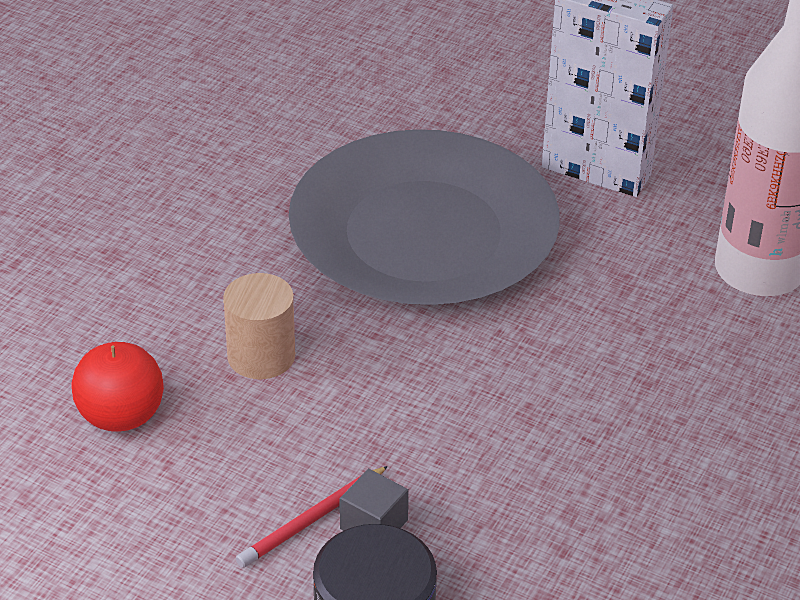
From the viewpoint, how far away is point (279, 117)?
5.714ft

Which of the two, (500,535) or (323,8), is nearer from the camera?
(500,535)

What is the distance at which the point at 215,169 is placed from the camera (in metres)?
1.685

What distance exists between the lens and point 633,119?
1.612 meters

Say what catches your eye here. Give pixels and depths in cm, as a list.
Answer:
- cylinder (259, 325): 145.6 cm
- plate (424, 217): 163.5 cm

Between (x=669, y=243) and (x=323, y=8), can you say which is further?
(x=323, y=8)

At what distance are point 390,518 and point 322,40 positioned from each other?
2.048 feet

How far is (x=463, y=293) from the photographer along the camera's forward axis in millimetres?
1544

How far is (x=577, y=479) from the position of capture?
4.666 feet

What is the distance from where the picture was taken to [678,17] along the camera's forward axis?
1.868 meters

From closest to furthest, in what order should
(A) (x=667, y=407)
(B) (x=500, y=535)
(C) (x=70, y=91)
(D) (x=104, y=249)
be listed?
1. (B) (x=500, y=535)
2. (A) (x=667, y=407)
3. (D) (x=104, y=249)
4. (C) (x=70, y=91)

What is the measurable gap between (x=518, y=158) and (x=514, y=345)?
21.2 centimetres

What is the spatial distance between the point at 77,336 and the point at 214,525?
231mm

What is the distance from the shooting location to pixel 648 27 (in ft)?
5.076

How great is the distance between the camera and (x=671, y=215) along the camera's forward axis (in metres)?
1.647

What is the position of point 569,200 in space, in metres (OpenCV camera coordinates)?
(0.147, -0.086, 1.660)

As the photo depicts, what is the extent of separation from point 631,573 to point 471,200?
41.9cm

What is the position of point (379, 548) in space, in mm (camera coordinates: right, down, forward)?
(-14, 172, 1326)
